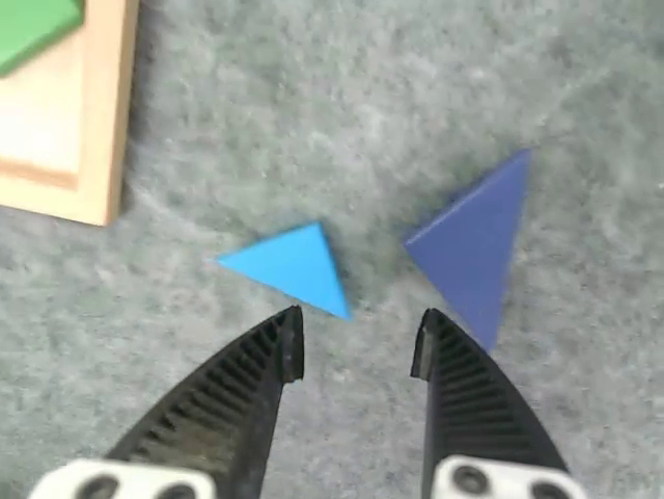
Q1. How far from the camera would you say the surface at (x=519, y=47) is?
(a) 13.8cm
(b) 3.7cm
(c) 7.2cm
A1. a

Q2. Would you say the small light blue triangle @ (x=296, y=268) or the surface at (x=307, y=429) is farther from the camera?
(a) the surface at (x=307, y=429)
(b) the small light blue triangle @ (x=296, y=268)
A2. a

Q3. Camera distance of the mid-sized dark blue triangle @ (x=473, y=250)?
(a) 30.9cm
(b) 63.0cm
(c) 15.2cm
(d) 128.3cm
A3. c

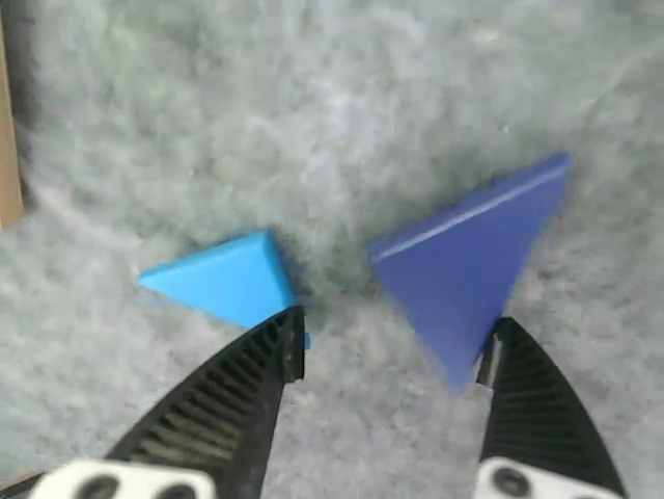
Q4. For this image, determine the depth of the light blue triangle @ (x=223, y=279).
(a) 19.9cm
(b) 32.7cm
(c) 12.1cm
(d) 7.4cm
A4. c

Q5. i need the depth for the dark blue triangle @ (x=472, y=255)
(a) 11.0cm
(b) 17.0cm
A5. a

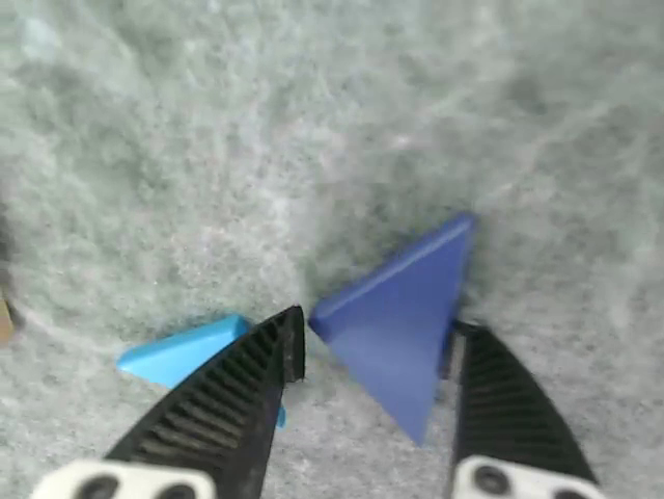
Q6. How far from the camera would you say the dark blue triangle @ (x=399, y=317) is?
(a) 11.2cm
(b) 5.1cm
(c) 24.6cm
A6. a

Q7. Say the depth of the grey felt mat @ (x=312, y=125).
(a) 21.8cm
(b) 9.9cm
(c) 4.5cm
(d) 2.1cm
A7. b

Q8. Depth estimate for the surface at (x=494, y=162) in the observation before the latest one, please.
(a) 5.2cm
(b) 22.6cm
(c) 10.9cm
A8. c

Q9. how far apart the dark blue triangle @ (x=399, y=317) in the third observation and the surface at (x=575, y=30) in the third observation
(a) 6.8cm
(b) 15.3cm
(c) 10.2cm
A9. a

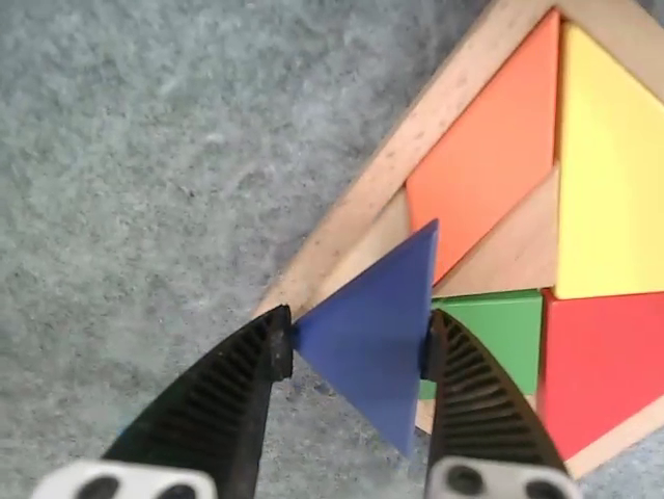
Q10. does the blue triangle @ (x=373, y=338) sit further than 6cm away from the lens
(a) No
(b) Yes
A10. b

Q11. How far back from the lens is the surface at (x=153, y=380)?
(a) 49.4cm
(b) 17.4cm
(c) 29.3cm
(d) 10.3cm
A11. b

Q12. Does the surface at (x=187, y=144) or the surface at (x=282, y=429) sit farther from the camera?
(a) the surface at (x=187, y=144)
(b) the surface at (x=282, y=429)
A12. b

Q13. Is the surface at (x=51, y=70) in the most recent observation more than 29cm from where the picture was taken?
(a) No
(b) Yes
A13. a

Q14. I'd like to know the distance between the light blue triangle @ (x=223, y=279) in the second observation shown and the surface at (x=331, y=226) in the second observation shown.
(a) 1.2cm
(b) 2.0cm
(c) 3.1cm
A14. c

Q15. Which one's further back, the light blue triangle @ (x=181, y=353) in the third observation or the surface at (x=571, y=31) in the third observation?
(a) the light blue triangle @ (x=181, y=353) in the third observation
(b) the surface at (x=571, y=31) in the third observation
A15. a

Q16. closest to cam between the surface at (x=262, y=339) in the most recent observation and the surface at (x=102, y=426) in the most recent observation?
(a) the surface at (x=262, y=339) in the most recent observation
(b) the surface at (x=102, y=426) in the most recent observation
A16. a

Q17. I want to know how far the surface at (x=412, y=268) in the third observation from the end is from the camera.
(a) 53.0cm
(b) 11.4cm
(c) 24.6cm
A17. b

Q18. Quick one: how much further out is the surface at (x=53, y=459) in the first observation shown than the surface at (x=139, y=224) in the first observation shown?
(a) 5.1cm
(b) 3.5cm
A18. b

